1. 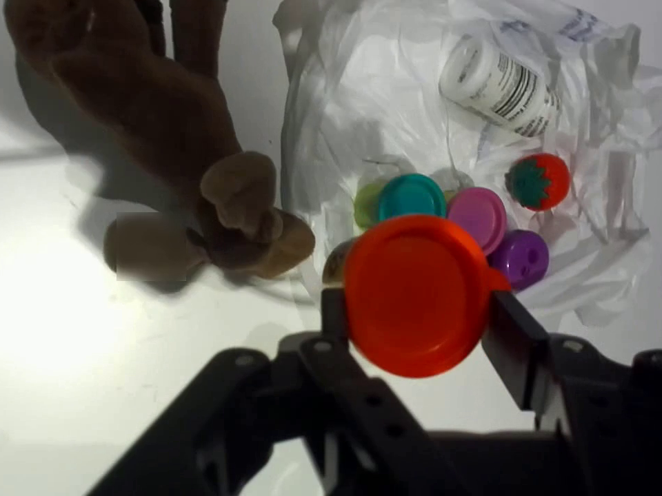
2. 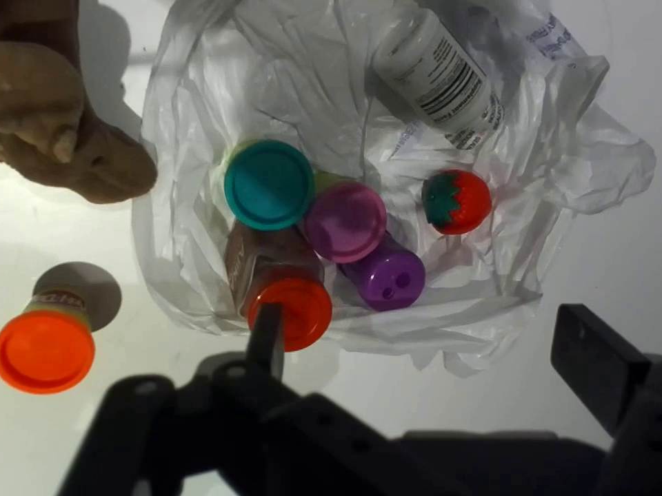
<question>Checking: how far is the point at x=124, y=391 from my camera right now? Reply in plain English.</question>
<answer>Roughly 105 millimetres from the viewpoint.</answer>
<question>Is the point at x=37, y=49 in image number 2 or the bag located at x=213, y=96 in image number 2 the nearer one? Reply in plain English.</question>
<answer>It looks like the point at x=37, y=49 in image number 2 is nearer.</answer>
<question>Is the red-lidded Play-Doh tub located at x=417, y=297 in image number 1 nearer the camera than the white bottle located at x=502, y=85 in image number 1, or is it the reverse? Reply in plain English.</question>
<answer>The red-lidded Play-Doh tub is closer to the camera.</answer>
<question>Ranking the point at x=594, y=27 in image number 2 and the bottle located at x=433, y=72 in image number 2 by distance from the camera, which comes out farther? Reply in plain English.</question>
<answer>The point at x=594, y=27 in image number 2 is more distant.</answer>
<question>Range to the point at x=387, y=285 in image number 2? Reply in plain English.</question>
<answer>Around 324 millimetres.</answer>
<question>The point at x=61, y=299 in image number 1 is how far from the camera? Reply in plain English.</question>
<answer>Roughly 307 millimetres.</answer>
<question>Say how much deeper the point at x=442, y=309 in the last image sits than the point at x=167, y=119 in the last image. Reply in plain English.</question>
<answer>My estimate is 56 millimetres.</answer>
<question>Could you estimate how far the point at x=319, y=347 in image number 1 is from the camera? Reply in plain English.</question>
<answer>124 millimetres.</answer>
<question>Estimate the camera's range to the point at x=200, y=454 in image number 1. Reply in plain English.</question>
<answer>The depth is 88 millimetres.</answer>
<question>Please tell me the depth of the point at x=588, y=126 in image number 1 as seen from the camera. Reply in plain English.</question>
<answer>About 396 millimetres.</answer>
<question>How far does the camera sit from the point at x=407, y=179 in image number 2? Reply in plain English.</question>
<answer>Depth: 359 millimetres.</answer>
